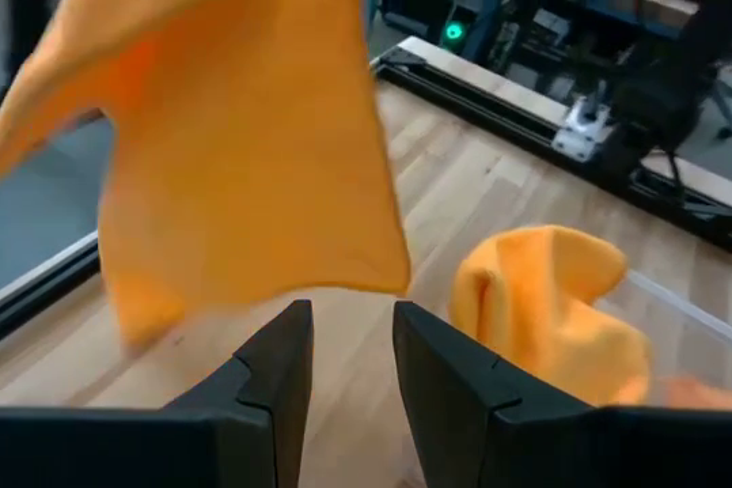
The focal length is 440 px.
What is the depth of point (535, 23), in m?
2.220
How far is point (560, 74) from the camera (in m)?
2.251
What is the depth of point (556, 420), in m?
0.047
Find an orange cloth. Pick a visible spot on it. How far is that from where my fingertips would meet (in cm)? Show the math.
Where the fingertips would meet: at (358, 324), depth ≈ 11.0 cm
Orange cloth: at (537, 272), depth ≈ 26.8 cm
Forward = object depth − fingertip depth = 26.8 − 11.0 = 15.8 cm
Right of the fingertips ≈ 12.4 cm
Down from the fingertips ≈ -0.4 cm
Distance = √(forward² + right² + down²) = √(15.8² + 12.4² + (-0.4)²) = 20.1 cm
